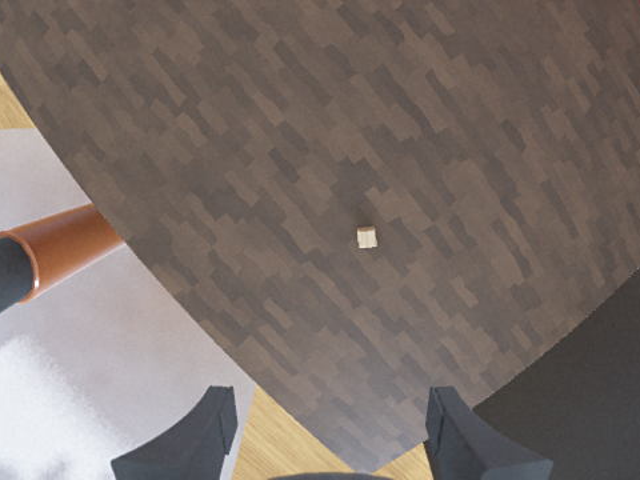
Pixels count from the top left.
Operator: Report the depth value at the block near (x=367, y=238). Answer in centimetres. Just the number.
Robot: 40.1
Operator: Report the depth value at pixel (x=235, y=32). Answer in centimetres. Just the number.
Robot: 37.4
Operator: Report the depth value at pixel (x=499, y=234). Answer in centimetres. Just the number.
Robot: 41.4
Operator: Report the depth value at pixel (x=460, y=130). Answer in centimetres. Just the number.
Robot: 39.1
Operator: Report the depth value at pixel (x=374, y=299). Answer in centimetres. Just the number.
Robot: 43.2
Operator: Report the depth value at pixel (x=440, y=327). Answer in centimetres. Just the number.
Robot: 43.8
